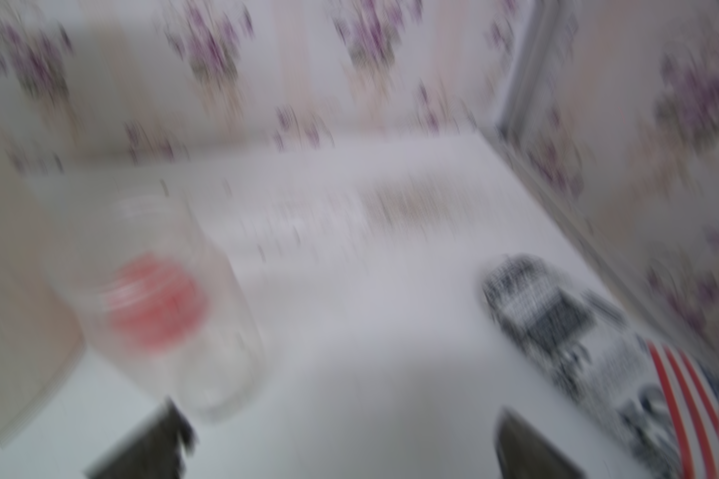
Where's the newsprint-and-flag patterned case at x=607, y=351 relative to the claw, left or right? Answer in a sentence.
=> I'm going with right.
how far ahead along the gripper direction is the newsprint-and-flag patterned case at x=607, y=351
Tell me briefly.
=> Around 0.080 m forward.
